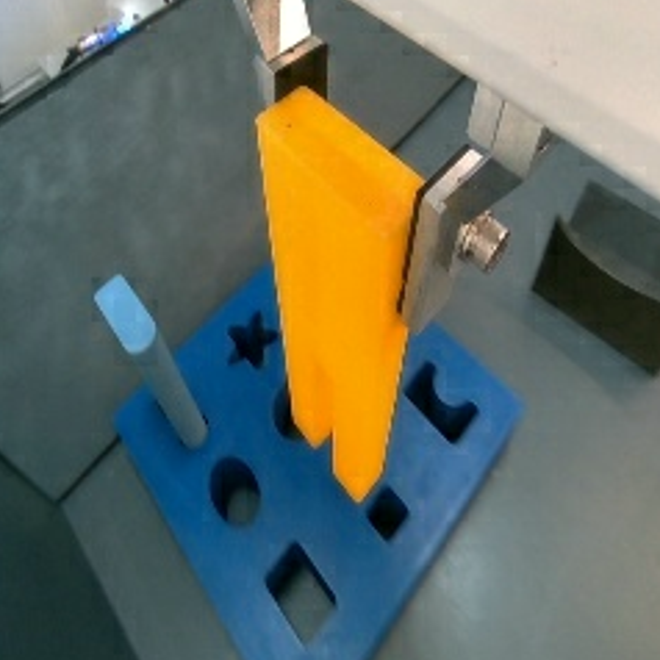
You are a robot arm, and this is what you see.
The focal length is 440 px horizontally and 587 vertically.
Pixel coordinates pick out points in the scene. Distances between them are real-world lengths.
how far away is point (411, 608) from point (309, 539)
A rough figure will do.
89 millimeters
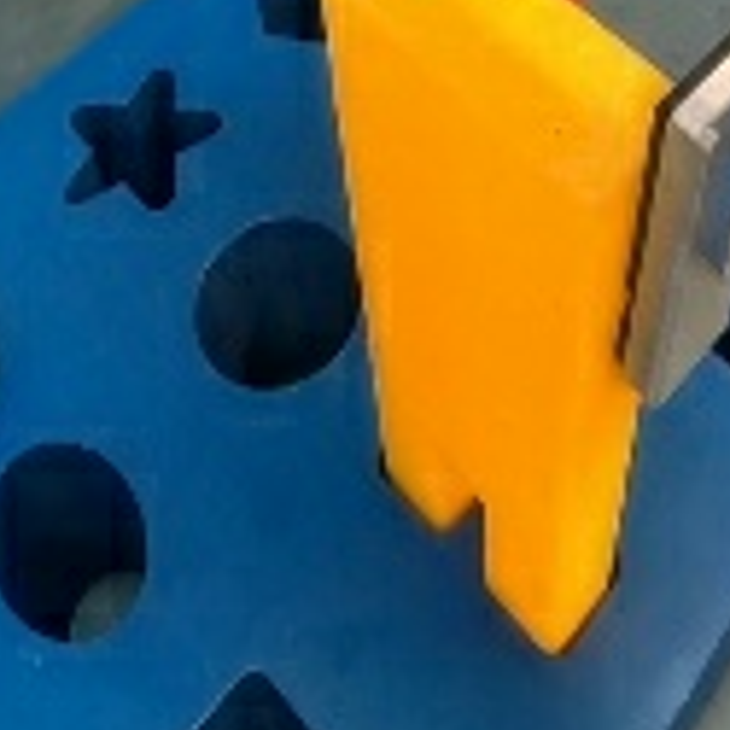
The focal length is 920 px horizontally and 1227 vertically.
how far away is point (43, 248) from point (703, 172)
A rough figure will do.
185 millimeters
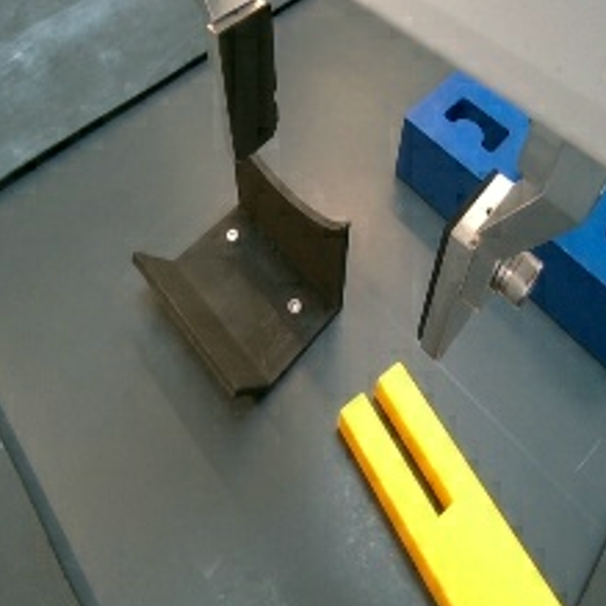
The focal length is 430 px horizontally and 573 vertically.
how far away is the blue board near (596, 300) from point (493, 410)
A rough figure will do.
95 millimeters
